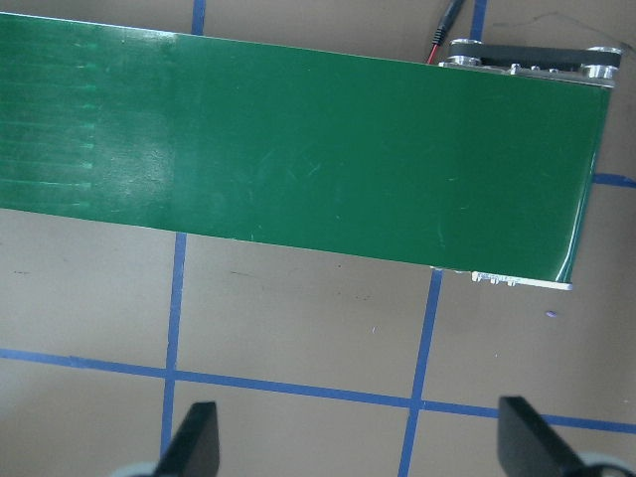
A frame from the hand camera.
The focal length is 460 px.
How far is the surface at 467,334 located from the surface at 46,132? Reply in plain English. 40.5 cm
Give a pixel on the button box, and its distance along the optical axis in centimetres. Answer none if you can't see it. none
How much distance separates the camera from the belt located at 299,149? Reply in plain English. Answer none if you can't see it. Roughly 35.1 cm from the viewpoint.
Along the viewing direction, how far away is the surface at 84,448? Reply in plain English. 47.6 cm from the camera.
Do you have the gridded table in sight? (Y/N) Y
